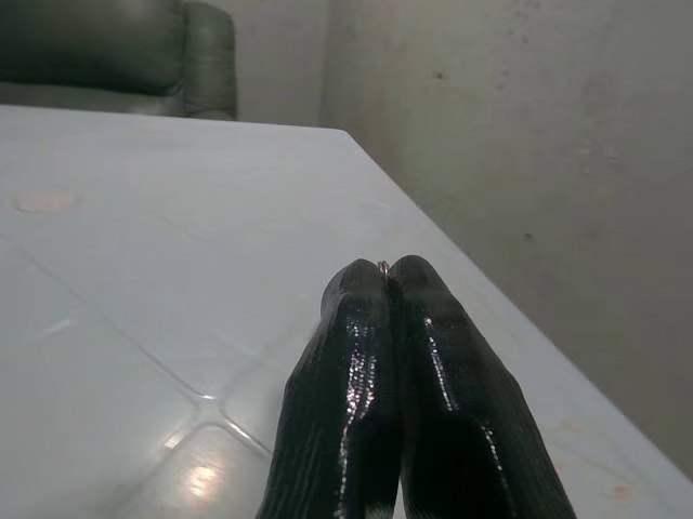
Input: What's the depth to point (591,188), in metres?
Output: Roughly 0.571 m.
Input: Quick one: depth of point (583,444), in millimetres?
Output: Roughly 234 mm.
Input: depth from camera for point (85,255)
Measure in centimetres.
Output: Roughly 33.7 cm.
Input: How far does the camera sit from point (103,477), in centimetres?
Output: Roughly 18.4 cm.
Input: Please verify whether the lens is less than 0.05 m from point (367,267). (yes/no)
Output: No.
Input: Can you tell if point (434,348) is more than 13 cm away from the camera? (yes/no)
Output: No.
